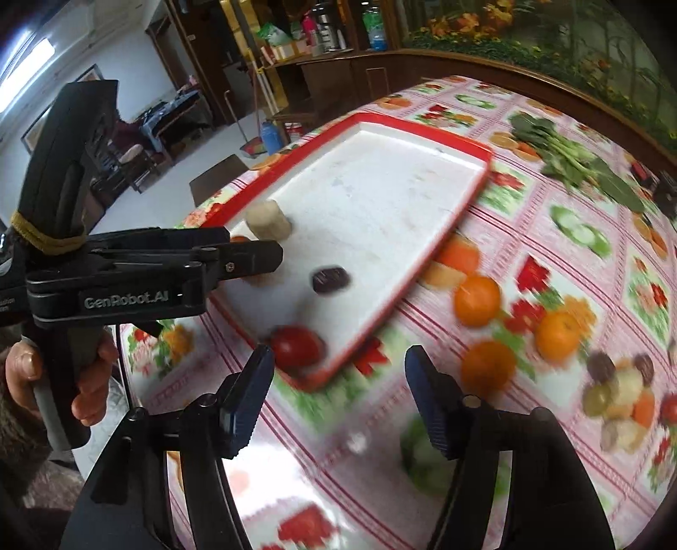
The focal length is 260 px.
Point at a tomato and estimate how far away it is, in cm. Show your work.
Position in the image: (297, 346)
Edge pixels: (290, 326), (304, 367)
Size in the image = √((304 - 290)² + (367 - 326)²) = 43 px
Actual size ≈ 2.7 cm
Depth = focal length · actual size / size in the image = 260 · 2.7 / 43 = 16.3 cm
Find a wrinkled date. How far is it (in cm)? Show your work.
Position in the image: (330, 279)
Edge pixels: (312, 285), (347, 274)
Size in the image = √((347 - 312)² + (285 - 274)²) = 37 px
Actual size ≈ 2.7 cm
Depth = focal length · actual size / size in the image = 260 · 2.7 / 37 = 19.0 cm
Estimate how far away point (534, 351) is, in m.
0.14
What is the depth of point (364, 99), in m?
1.20
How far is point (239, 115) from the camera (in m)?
2.95
